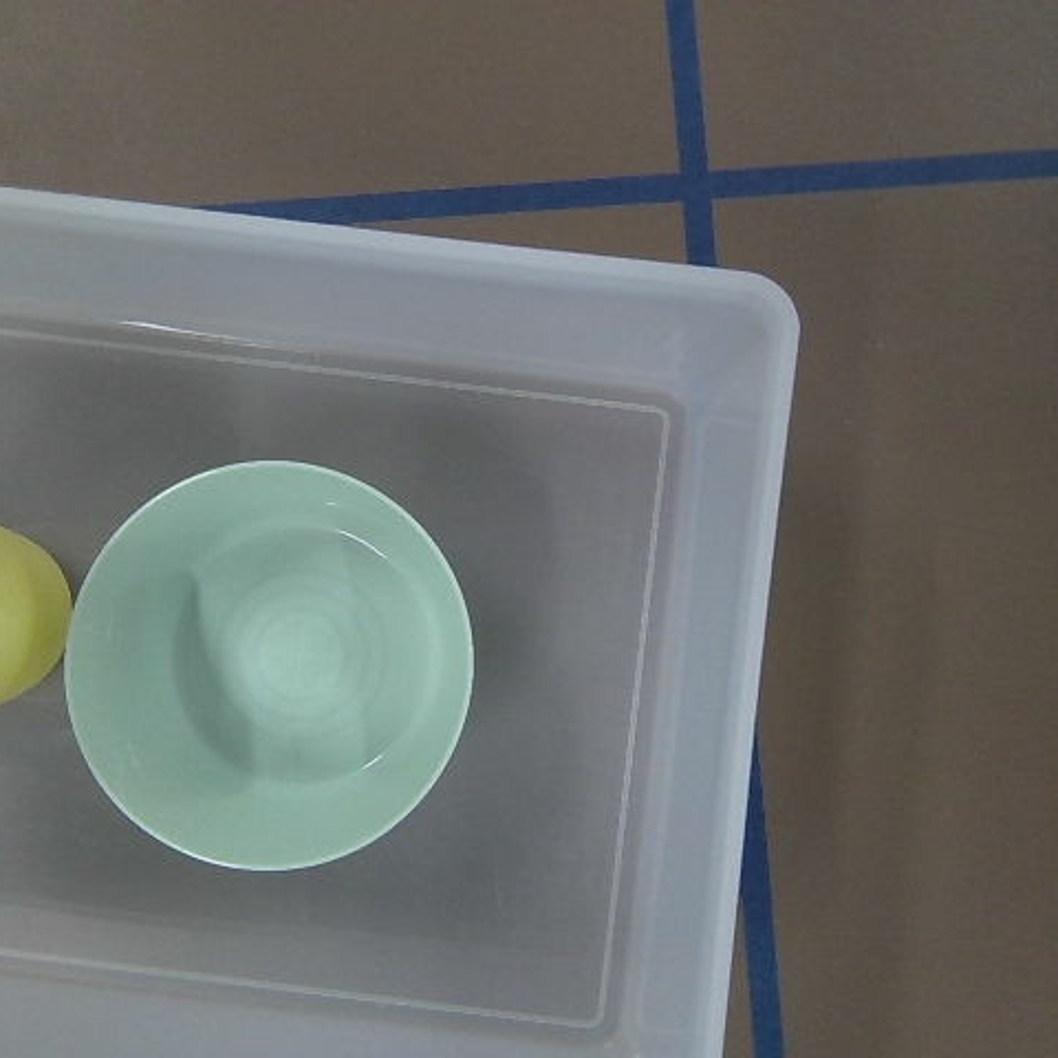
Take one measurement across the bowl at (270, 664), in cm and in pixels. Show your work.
Actual span ≈ 11.9 cm
Edge pixels: (268, 461), (268, 869)
Span in pixels = 869 − 461 = 408 px
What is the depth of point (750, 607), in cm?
25.2
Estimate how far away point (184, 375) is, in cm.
35.4
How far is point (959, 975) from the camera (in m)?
0.340
